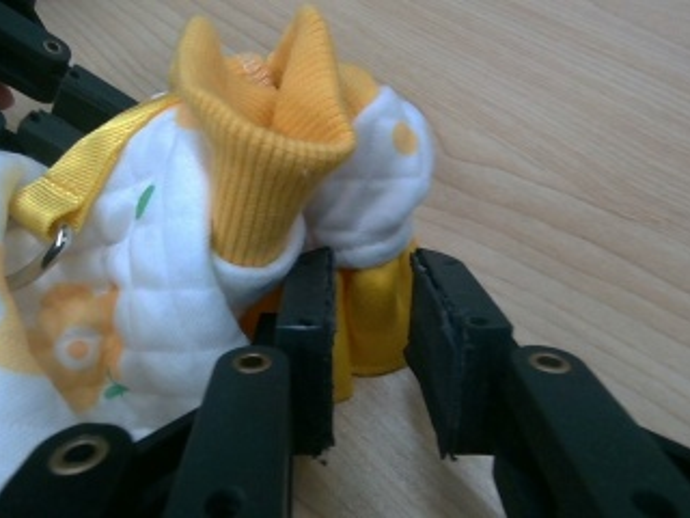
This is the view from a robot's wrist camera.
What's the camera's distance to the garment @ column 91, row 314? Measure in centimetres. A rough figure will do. 10 cm.
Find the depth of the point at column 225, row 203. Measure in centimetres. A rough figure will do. I'd say 7 cm.
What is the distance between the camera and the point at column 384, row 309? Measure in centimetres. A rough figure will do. I'd estimate 10 cm.
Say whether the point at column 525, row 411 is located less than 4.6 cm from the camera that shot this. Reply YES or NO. NO
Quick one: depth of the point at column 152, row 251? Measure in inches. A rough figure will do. The point at column 152, row 251 sits about 3 in away.
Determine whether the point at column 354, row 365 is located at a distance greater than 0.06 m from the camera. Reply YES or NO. YES
